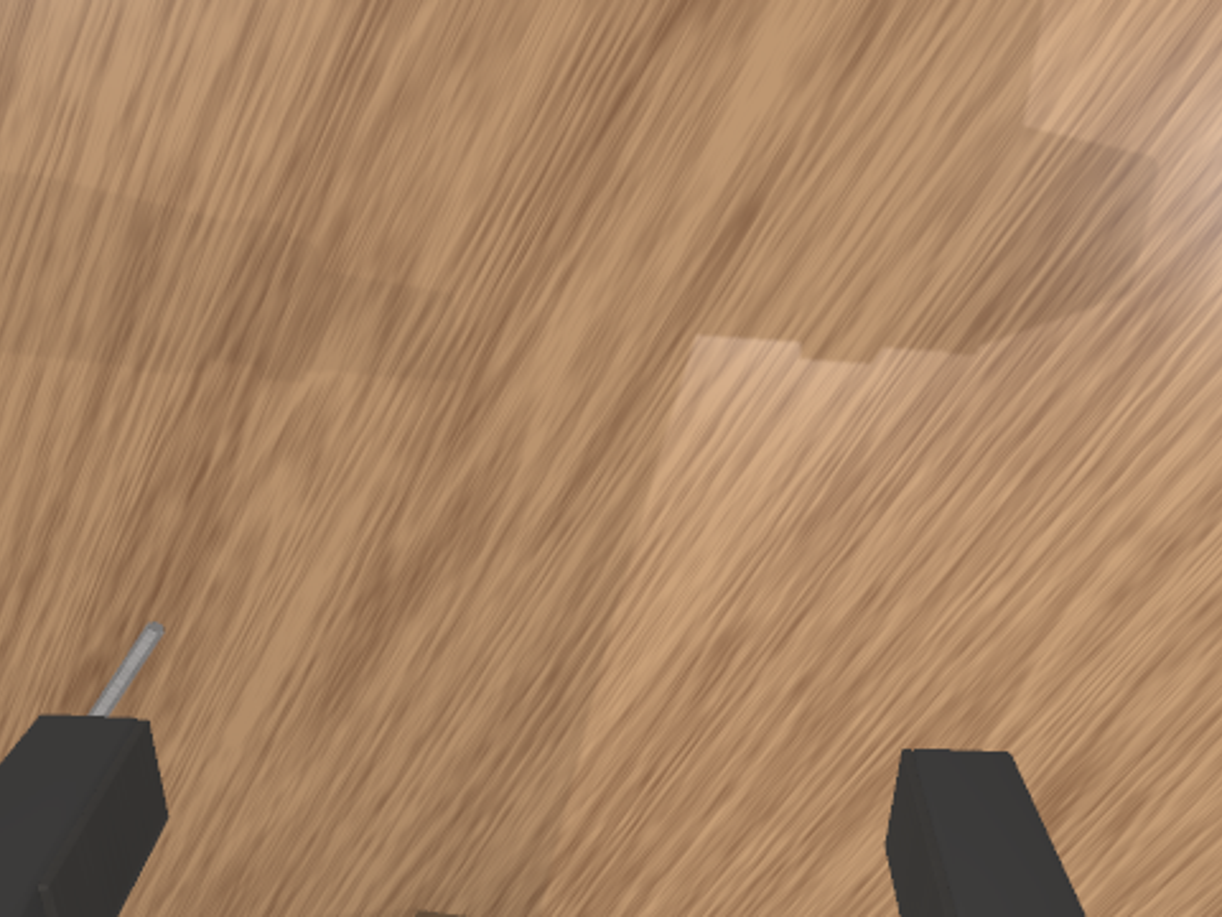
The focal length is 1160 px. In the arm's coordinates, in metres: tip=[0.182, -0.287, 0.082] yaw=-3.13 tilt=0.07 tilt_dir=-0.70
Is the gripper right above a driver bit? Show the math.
Driver bit: at (128, 671)
Spot straight below the gripper: (616, 404)
Gap right in the image: about -0.094 m
Gap up in the image: about -0.061 m
Image right, in the arm's axes = (cos(yaw), sin(yaw)) = (cos(-3.13), sin(-3.13)) = (-1.000, -0.012)
Image up, in the arm's axes = (-sin(yaw), cos(yaw)) = (0.012, -1.000)
Move = gap right * image right + gap up * image up = -0.094 * (-1.000, -0.012) + (-0.061) * (0.012, -1.000) = (0.093, 0.062) m
New position = tip + move = (0.182, -0.287) + (0.093, 0.062) = (0.275, -0.225) m
Length of the move = sqrt(0.093^2 + 0.062^2) = 0.112 m
Lined up (within 0.02 m)? 0.112 >= 0.02, so no
